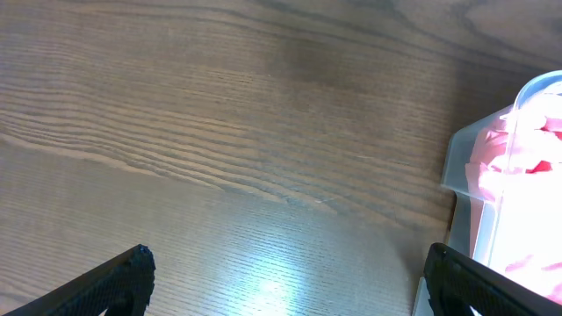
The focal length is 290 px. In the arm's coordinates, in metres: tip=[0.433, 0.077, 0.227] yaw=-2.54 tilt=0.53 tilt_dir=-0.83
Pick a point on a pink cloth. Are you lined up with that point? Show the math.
Pink cloth: at (528, 249)
Where the gripper would land: (297, 201)
Offset right in the image: about 0.188 m
Offset up in the image: about -0.027 m
Image right, in the arm's axes = (cos(yaw), sin(yaw)) = (cos(-2.54), sin(-2.54)) = (-0.824, -0.566)
Image up, in the arm's axes = (-sin(yaw), cos(yaw)) = (0.566, -0.824)
Move = offset right * image right + offset up * image up = 0.188 * (-0.824, -0.566) + (-0.027) * (0.566, -0.824) = (-0.170, -0.084) m
Target = tip + move = (0.433, 0.077) + (-0.170, -0.084) = (0.263, -0.007) m
Distance to move = sqrt((-0.170)^2 + (-0.084)^2) = 0.190 m
Lined up (within 0.02 m)? 0.190 >= 0.02, so no
